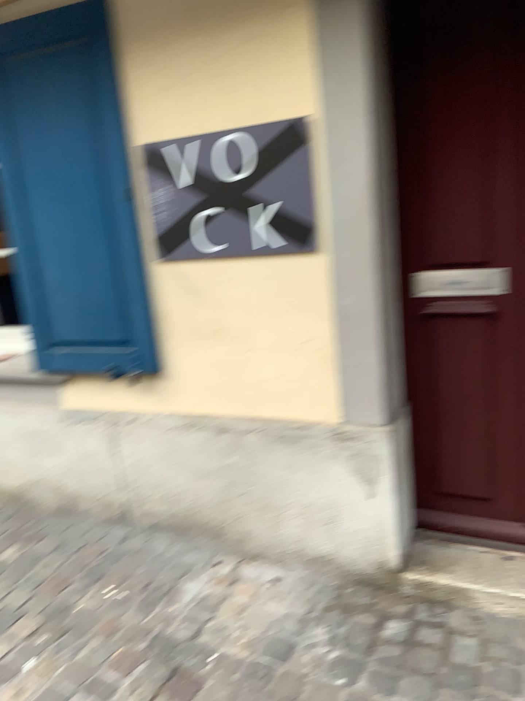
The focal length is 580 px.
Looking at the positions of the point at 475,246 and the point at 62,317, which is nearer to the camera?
the point at 475,246

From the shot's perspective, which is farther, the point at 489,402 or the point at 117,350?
the point at 117,350

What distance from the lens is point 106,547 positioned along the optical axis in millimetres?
2332

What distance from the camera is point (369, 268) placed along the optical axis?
178 cm

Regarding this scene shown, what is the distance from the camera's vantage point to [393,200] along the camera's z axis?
187cm

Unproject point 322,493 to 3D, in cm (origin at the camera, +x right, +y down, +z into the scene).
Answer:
(20, 49, 199)

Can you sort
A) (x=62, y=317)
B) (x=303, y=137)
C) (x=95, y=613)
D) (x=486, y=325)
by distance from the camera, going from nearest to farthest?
(x=303, y=137), (x=486, y=325), (x=95, y=613), (x=62, y=317)

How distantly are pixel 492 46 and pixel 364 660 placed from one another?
1798 mm

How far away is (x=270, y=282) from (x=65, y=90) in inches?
37.9

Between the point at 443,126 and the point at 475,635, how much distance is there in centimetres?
153

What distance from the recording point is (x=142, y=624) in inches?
75.9

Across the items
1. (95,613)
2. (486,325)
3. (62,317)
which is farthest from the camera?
(62,317)

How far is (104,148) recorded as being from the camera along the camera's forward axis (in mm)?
1981

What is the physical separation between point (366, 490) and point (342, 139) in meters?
1.10

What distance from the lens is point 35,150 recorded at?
209 centimetres

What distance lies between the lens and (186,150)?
1862 millimetres

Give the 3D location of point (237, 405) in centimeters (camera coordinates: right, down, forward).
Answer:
(-9, 20, 205)

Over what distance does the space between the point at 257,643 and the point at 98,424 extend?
3.37 feet

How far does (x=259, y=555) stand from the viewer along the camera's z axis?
2170 mm

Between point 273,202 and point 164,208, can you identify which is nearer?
point 273,202

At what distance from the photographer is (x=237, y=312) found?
6.43 feet

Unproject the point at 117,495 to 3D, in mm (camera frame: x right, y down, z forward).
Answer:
(-600, 604, 2400)

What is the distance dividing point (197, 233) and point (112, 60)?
62 centimetres
